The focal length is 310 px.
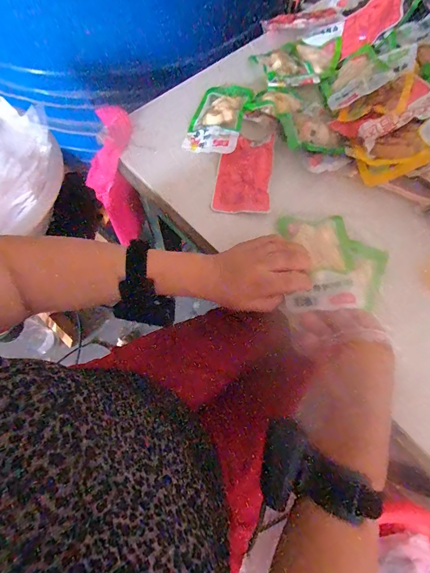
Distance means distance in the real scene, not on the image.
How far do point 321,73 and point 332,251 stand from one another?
31.8 centimetres

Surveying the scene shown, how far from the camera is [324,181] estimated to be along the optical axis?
41.9cm

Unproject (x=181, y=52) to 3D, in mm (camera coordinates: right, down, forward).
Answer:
(-93, -657, 871)

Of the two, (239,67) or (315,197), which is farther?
(239,67)

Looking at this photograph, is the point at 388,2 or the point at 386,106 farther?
the point at 388,2

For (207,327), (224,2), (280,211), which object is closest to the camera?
(207,327)

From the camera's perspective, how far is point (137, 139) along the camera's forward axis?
45.6 centimetres

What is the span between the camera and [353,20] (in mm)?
492

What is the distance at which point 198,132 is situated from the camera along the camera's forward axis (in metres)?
0.458

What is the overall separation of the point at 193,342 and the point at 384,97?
40.0 cm

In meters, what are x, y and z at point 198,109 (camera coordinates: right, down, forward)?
(-0.025, -0.273, 0.479)

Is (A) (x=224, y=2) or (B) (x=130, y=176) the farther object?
(A) (x=224, y=2)

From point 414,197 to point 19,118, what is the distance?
2.079 ft

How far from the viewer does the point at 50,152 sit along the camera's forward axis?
51.4 centimetres

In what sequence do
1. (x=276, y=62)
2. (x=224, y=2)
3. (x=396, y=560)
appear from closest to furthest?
(x=276, y=62) → (x=396, y=560) → (x=224, y=2)

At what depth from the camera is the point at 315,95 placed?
47.8 centimetres

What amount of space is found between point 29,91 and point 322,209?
0.766 meters

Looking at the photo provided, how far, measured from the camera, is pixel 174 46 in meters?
0.845

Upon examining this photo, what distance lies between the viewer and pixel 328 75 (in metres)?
0.492

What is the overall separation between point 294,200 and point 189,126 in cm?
19.8

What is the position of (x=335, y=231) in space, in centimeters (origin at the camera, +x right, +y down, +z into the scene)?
(15.2, -6.9, 39.3)

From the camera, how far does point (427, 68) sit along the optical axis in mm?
423

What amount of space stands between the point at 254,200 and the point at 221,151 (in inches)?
3.63
